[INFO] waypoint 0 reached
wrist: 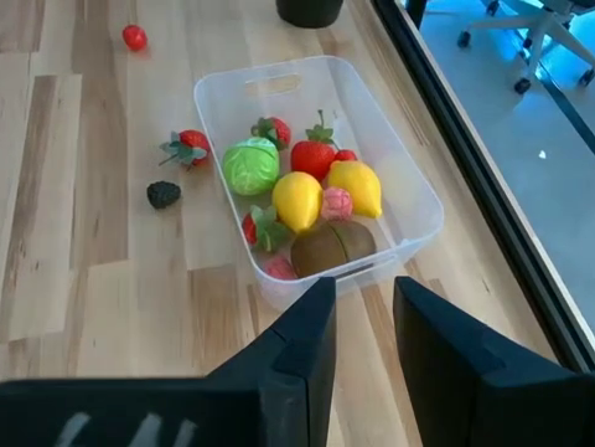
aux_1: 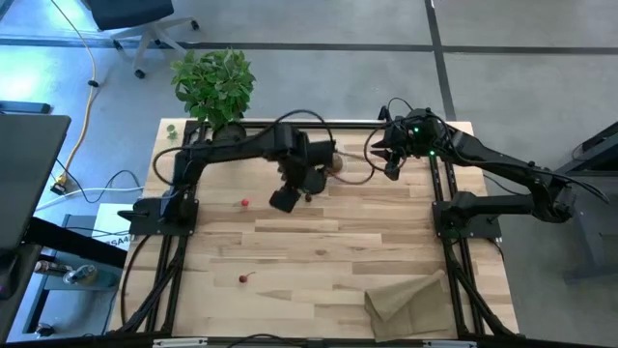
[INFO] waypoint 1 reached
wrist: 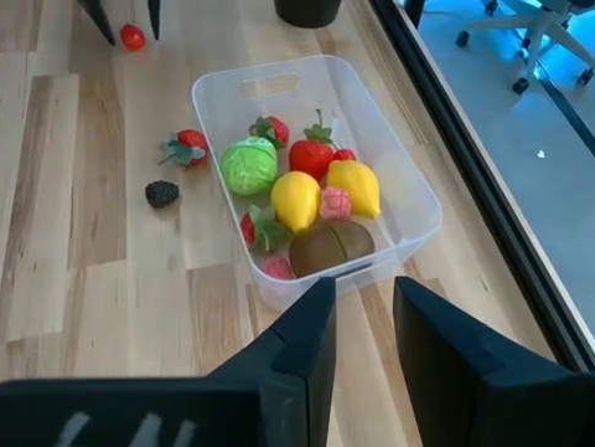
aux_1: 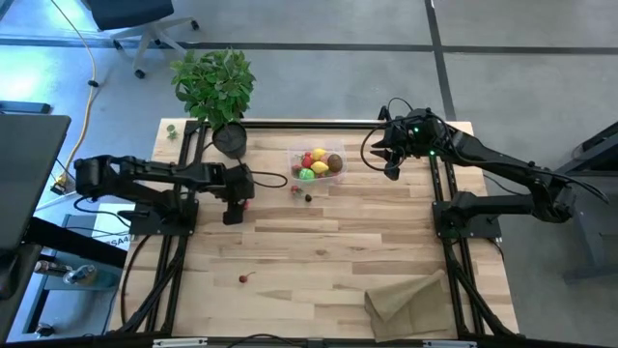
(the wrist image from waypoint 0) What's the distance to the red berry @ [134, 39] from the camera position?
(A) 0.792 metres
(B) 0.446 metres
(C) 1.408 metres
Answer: (B)
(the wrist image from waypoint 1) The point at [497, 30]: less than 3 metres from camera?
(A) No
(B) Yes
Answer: (B)
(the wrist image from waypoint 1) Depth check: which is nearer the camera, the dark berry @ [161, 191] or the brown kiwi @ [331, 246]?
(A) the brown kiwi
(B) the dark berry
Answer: (A)
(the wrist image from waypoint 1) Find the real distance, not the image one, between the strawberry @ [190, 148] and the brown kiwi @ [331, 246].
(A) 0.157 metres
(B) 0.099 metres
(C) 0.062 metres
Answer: (A)
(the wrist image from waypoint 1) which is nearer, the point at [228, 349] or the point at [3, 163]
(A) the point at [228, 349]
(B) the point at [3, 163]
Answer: (A)
